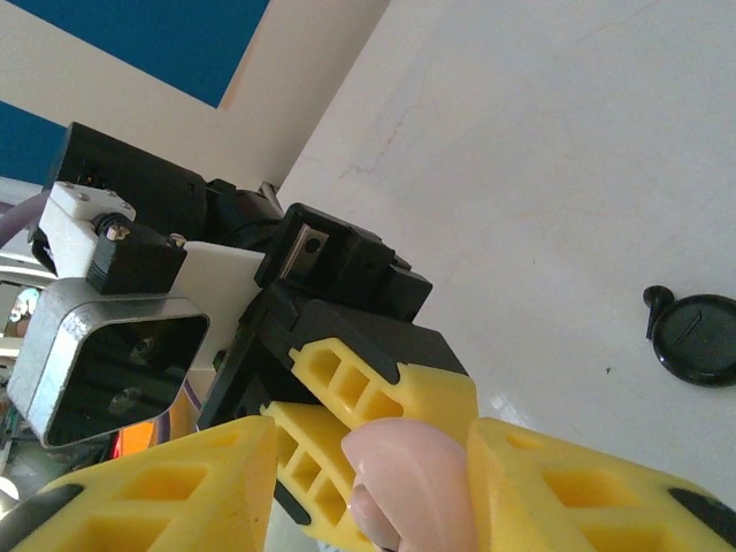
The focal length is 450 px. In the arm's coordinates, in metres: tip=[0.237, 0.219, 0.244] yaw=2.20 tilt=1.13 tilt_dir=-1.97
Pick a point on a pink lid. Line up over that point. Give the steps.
Pink lid: pixel (423, 477)
Where the gripper would land: (395, 440)
Offset right in the image ≈ 0.007 m
Offset up in the image ≈ -0.008 m
Image right, in the arm's axes = (cos(yaw), sin(yaw)) = (cos(2.20), sin(2.20)) = (-0.589, 0.808)
Image up, in the arm's axes = (-sin(yaw), cos(yaw)) = (-0.808, -0.589)
Move = offset right × image right + offset up × image up = 0.007 × (-0.589, 0.808) + (-0.008) × (-0.808, -0.589) = (0.002, 0.010) m
Target = tip + move = (0.237, 0.219) + (0.002, 0.010) = (0.239, 0.229) m
Distance to move = √(0.002² + 0.010²) = 0.010 m
Lined up before moving (within 0.02 m)? 0.010 < 0.02, so yes
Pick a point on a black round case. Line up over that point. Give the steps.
Black round case: pixel (702, 339)
Where the gripper would land: (395, 440)
Offset right in the image ≈ 0.022 m
Offset up in the image ≈ 0.059 m
Image right, in the arm's axes = (cos(yaw), sin(yaw)) = (cos(2.20), sin(2.20)) = (-0.589, 0.808)
Image up, in the arm's axes = (-sin(yaw), cos(yaw)) = (-0.808, -0.589)
Move = offset right × image right + offset up × image up = 0.022 × (-0.589, 0.808) + 0.059 × (-0.808, -0.589) = (-0.061, -0.017) m
Target = tip + move = (0.237, 0.219) + (-0.061, -0.017) = (0.176, 0.202) m
Distance to move = √((-0.061)² + (-0.017)²) = 0.063 m
Lined up before moving (within 0.02 m)? 0.063 ≥ 0.02, so no
